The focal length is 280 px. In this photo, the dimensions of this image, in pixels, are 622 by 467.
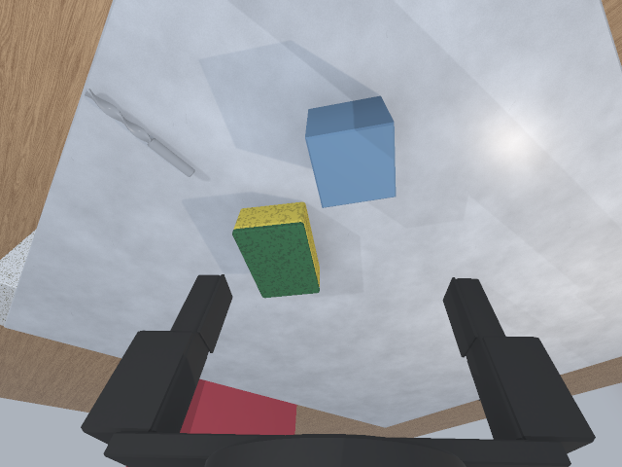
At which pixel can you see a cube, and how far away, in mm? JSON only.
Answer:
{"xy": [352, 151], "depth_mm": 194}

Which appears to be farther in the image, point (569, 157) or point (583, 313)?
point (583, 313)

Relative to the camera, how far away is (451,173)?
267 millimetres

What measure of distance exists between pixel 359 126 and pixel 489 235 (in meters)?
0.24

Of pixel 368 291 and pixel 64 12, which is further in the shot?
pixel 64 12

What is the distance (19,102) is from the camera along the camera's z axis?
44.42 inches

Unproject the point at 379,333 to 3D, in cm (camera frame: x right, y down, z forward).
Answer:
(12.4, 17.3, 47.5)

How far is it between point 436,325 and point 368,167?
0.37 metres

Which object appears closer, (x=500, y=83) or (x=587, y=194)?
(x=500, y=83)

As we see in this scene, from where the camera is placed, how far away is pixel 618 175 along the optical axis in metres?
0.26

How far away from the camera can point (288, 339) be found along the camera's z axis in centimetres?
49.4

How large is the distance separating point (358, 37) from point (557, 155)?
0.718 ft

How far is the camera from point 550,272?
35.8 cm

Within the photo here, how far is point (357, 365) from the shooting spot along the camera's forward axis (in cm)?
56.1

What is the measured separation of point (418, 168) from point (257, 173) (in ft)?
0.52

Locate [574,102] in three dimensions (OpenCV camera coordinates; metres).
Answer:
(0.226, -0.111, 0.217)

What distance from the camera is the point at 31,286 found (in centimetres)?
41.2

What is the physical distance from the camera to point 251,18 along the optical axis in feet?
0.65

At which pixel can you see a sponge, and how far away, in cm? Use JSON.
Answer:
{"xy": [279, 249], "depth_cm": 29.1}
